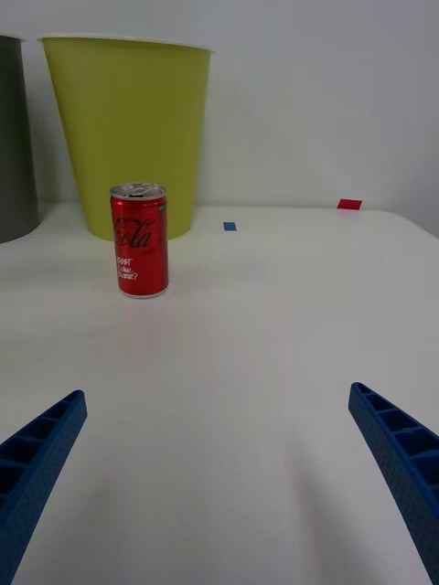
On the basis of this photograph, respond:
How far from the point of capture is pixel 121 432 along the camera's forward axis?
0.753ft

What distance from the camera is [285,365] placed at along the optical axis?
0.964ft

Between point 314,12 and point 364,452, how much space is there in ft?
1.895

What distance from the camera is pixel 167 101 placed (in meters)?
0.397

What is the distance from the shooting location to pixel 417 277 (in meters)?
0.446

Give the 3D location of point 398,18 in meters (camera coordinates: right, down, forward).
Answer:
(0.263, -0.402, 0.521)

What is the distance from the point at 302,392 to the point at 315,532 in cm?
9.8

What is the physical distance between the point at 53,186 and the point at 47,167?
1.21 inches

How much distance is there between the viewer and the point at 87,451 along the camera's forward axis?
21.7 centimetres

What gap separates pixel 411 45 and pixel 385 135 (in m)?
0.128

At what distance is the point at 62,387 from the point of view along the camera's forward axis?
0.851 ft

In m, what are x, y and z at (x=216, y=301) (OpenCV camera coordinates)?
(-0.002, 0.008, 0.372)

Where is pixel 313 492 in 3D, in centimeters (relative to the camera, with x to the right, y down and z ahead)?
(5.4, 11.3, 20.2)

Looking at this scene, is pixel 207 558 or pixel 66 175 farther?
pixel 66 175

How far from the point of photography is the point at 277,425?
24.1cm

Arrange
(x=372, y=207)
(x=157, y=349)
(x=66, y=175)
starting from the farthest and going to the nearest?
(x=372, y=207) > (x=66, y=175) > (x=157, y=349)

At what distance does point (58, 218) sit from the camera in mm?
553

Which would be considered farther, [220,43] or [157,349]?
[220,43]

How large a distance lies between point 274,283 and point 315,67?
37.3cm

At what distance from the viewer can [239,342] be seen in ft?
1.035

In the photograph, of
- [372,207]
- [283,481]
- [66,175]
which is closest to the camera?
[283,481]

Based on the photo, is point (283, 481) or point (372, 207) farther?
point (372, 207)

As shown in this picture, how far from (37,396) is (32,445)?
0.154 m
